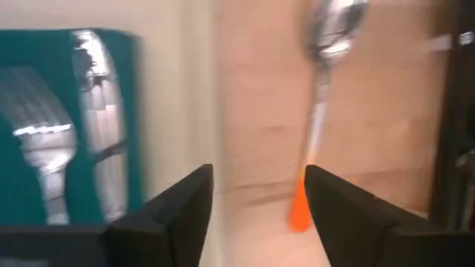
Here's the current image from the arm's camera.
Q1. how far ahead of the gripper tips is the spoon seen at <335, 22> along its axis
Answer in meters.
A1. 0.096

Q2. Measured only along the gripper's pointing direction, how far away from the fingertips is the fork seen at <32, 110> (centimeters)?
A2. 5.0

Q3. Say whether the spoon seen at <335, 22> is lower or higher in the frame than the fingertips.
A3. higher

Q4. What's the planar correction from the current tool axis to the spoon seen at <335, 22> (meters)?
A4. right: 0.061, then up: 0.070

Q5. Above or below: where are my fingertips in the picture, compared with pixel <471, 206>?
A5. above

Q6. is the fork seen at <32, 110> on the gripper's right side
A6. no

